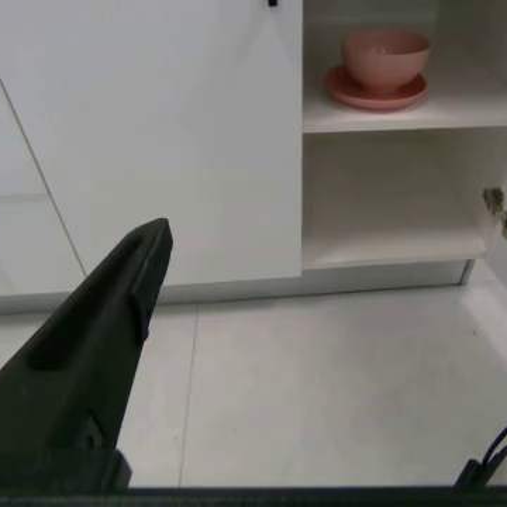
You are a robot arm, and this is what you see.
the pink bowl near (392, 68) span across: 5.1 inches
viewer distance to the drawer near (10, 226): 28.9 inches
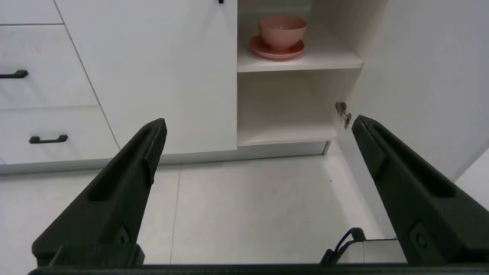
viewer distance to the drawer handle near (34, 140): 29.3 inches
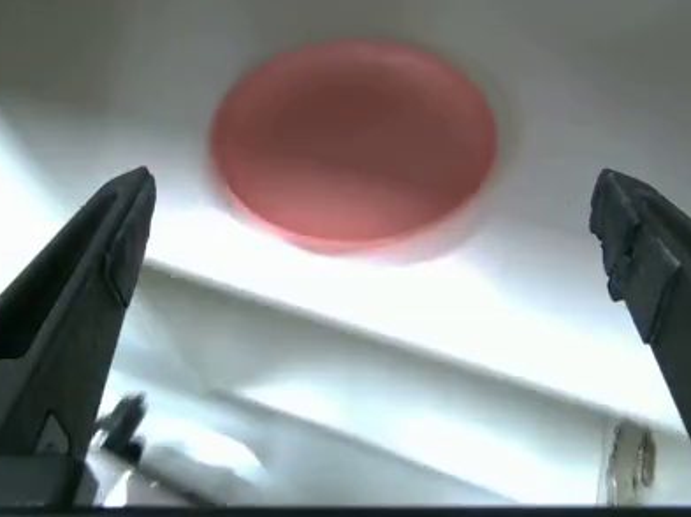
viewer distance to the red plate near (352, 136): 13.2 inches
